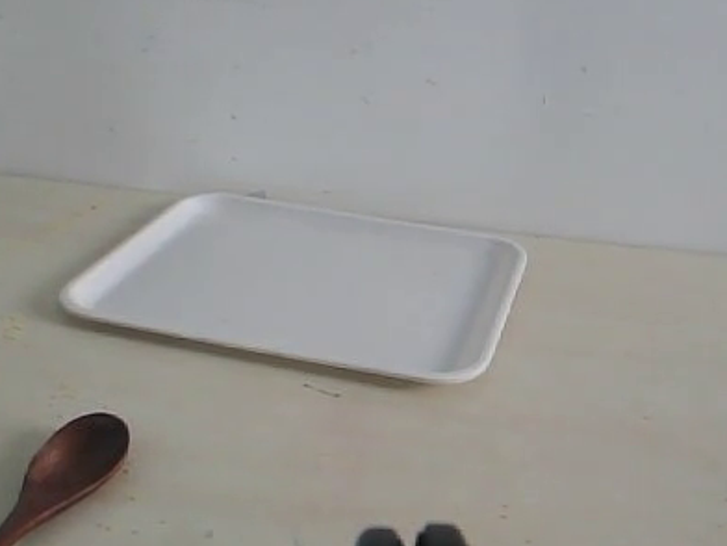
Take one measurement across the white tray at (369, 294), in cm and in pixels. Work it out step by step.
Real size ~ 25.9 cm
Edge pixels: (107, 253), (505, 316)
Apparent size = sqrt((505 - 107)**2 + (316 - 253)**2) = 403 px
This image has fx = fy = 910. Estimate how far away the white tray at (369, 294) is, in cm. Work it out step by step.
Distance = focal length * real size / apparent size = 910 * 25.9 / 403 = 58.5 cm
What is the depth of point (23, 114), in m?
0.696
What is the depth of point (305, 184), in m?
0.686
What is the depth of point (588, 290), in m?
0.606
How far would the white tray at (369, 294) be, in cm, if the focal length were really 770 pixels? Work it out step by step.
Distance = focal length * real size / apparent size = 770 * 25.9 / 403 = 49.5 cm
